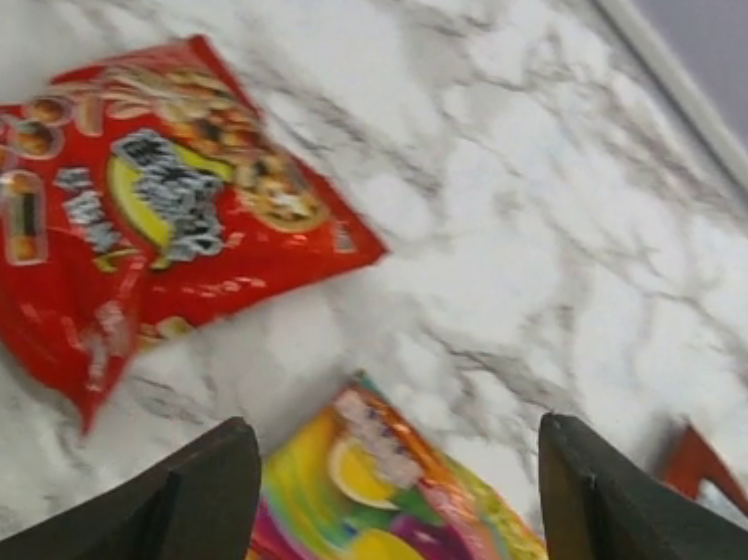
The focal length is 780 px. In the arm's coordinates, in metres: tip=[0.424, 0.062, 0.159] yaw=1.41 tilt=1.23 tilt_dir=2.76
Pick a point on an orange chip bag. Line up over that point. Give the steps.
Orange chip bag: pixel (110, 214)
Spot straight below the gripper: (192, 495)
Offset right in the image ~ -0.043 m
Offset up in the image ~ 0.073 m
Image right, in the arm's axes = (cos(yaw), sin(yaw)) = (cos(1.41), sin(1.41)) = (0.160, 0.987)
Image up, in the arm's axes = (-sin(yaw), cos(yaw)) = (-0.987, 0.160)
Move = offset right * image right + offset up * image up = -0.043 * (0.160, 0.987) + 0.073 * (-0.987, 0.160) = (-0.079, -0.031) m
New position = tip + move = (0.424, 0.062) + (-0.079, -0.031) = (0.345, 0.031) m
Distance to move = sqrt((-0.079)**2 + (-0.031)**2) = 0.085 m
Lined up before moving (within 0.02 m)? 0.085 >= 0.02, so no
